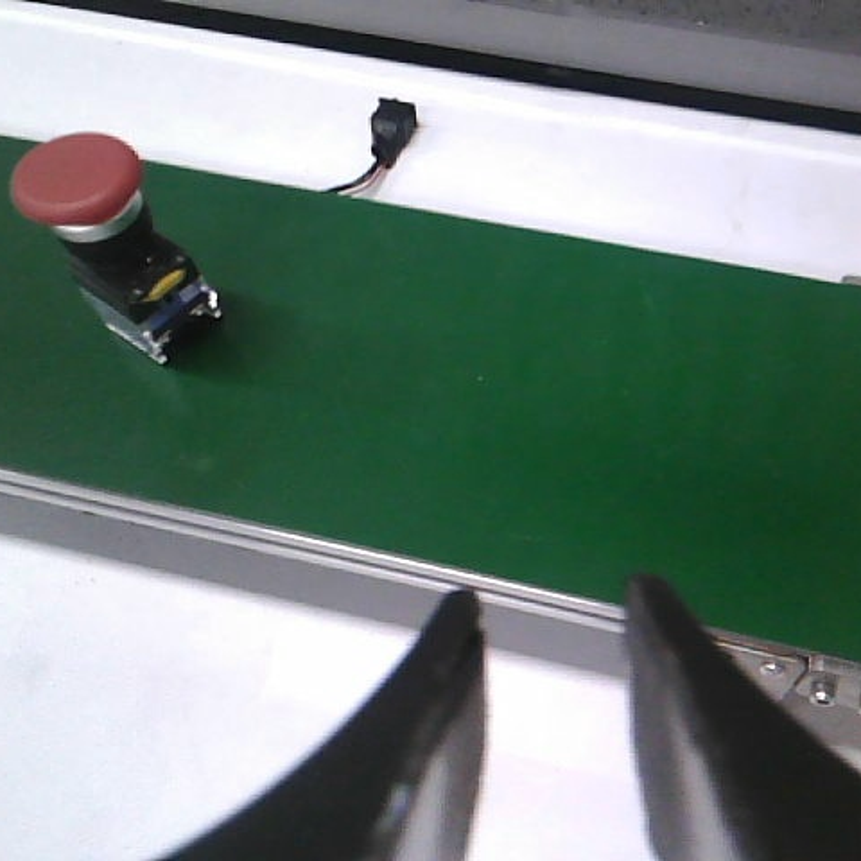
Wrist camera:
Input: Robot, how far forward along the tool axis is the red button at (76,180) from your fingertips? (Unit: millimeters) A rough figure will do.
Output: 180 millimeters.
Input: Is the red button at (76,180) right of the gripper or left of it?
Output: Left.
Input: camera image wise should i go up or down to be aiming at the red button at (76,180)
Output: Up.
